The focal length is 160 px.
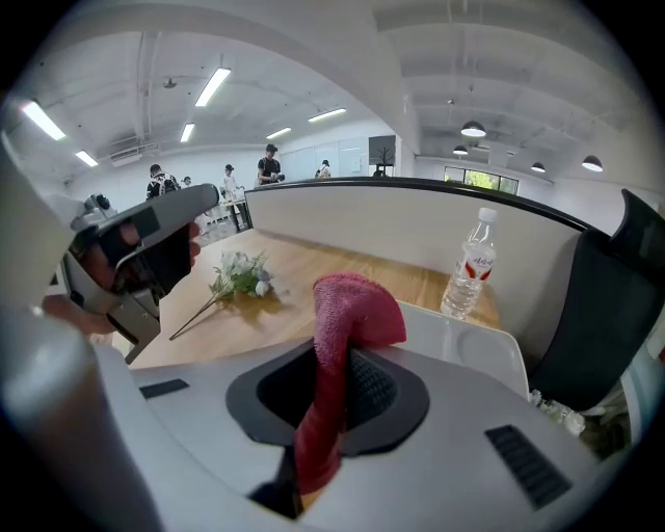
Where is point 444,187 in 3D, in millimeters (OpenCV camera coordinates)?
(284, -192, 337)

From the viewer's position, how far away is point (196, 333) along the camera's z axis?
0.887 feet

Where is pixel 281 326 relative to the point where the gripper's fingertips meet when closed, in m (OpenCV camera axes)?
(-0.103, 0.081, 0.195)

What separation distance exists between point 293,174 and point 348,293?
687.1 centimetres

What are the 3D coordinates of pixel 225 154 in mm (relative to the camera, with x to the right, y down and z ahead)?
(-3832, -3801, 4271)

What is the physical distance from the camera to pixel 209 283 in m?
0.441

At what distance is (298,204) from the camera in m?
0.646

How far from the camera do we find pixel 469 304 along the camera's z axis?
9.93 inches

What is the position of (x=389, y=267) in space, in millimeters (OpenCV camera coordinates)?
(172, 19, 479)

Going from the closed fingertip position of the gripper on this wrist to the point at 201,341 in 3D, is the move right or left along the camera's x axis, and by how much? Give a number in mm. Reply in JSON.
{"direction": "left", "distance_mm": 276}

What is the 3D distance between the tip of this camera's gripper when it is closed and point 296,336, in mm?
207

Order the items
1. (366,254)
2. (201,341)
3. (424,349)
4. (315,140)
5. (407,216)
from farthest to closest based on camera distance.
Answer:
1. (315,140)
2. (366,254)
3. (407,216)
4. (201,341)
5. (424,349)

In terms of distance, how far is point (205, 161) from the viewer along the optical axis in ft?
12.538

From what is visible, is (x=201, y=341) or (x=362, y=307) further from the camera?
(x=201, y=341)

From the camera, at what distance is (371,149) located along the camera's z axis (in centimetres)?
400.0

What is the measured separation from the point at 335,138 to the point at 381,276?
5657mm

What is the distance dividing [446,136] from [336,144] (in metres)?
3.905

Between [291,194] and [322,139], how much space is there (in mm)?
5533

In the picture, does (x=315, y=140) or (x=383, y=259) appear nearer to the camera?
(x=383, y=259)

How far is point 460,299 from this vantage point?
0.257 metres

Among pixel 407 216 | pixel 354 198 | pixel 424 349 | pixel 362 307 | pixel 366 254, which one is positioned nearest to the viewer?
pixel 362 307

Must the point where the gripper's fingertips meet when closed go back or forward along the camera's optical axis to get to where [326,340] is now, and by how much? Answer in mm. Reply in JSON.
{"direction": "back", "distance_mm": 18}

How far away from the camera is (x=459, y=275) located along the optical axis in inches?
9.74

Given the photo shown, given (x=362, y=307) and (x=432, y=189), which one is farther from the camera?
(x=432, y=189)

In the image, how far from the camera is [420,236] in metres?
0.430

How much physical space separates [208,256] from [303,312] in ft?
2.024

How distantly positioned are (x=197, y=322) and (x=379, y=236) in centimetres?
57.4
